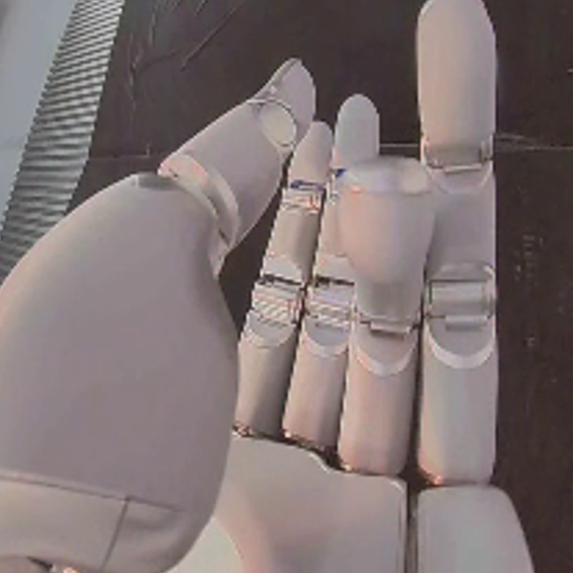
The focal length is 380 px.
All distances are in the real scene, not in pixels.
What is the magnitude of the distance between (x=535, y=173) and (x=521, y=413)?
0.369 metres

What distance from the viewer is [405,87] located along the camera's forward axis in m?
0.747

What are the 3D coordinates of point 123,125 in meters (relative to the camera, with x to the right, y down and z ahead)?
(-0.472, -0.374, 0.978)

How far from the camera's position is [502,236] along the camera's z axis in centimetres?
67.3

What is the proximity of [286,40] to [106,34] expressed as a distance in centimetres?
73.2

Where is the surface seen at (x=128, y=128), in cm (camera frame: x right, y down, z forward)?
(-44.7, -36.1, 96.6)

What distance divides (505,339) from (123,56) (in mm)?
1221

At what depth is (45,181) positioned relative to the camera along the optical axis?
1049 millimetres

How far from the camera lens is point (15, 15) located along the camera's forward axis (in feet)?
4.417

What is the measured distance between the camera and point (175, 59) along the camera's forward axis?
3.153ft

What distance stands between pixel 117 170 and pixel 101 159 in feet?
0.324

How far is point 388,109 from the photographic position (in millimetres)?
752

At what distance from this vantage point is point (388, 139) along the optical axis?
2.426ft

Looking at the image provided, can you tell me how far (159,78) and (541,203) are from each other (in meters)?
0.995

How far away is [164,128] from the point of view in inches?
36.32

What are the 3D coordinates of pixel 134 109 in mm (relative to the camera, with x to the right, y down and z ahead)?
(-438, -414, 978)

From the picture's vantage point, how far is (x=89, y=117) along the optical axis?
3.410 feet
